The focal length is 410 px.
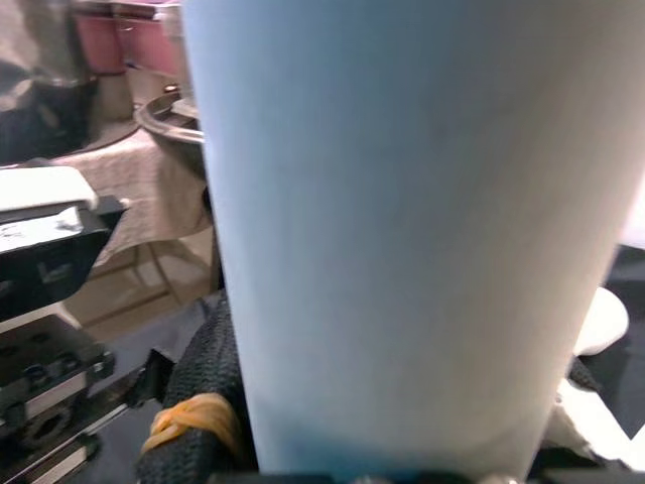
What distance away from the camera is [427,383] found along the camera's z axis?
5.4cm

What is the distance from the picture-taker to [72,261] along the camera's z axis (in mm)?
140

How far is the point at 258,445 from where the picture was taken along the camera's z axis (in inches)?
2.68

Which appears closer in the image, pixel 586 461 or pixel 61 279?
pixel 586 461

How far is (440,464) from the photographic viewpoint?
0.198 ft

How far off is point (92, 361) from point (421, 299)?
0.489 ft

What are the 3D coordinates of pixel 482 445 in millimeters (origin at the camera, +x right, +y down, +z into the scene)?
(24, 31, 60)

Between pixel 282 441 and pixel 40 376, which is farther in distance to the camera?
pixel 40 376

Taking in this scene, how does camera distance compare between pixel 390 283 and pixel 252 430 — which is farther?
pixel 252 430

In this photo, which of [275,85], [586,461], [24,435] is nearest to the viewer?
[275,85]

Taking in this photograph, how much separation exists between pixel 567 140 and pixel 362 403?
0.136ft

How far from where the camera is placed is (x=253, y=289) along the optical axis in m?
0.057

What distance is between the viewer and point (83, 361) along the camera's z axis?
0.151 meters

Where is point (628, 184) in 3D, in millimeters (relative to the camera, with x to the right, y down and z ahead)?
(36, -6, 47)

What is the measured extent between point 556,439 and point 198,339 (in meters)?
0.063

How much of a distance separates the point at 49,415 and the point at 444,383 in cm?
15.2

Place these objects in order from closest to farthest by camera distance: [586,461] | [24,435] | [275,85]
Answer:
[275,85]
[586,461]
[24,435]

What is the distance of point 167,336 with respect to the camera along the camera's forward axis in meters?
0.373

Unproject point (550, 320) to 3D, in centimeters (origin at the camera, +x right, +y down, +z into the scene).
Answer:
(3.0, 1.1, 5.3)

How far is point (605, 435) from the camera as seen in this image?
0.065m

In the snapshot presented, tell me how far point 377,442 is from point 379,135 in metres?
0.044

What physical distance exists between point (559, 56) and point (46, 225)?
0.143m

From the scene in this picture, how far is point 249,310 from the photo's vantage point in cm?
6.0
